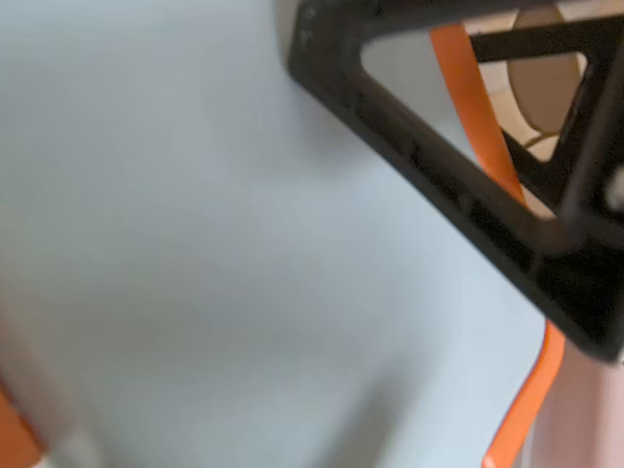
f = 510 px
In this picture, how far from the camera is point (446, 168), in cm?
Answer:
9.3 cm
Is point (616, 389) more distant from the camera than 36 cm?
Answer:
no
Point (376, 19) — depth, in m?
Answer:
0.091 m
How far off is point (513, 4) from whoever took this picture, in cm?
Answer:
8.4 cm
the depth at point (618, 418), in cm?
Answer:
19.6 cm
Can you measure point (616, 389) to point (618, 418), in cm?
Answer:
1.1 cm
